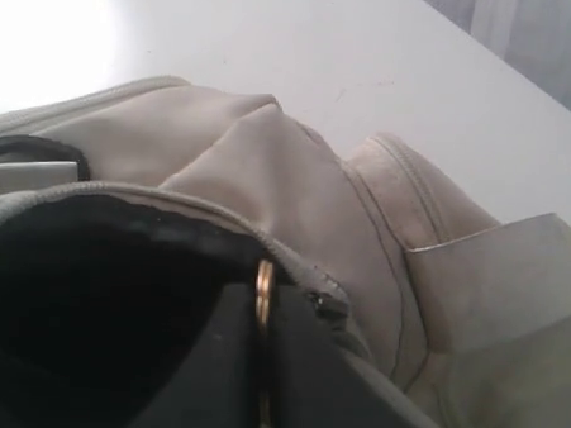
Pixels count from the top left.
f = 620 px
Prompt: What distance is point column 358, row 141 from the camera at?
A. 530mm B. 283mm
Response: A. 530mm

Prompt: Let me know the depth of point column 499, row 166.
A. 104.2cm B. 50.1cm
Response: B. 50.1cm

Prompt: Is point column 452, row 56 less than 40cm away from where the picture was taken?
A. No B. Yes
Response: A. No

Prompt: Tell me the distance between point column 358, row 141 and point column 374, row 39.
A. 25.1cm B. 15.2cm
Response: B. 15.2cm

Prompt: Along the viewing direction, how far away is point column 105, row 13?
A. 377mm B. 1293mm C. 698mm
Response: C. 698mm

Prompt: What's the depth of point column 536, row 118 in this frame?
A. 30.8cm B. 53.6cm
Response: B. 53.6cm

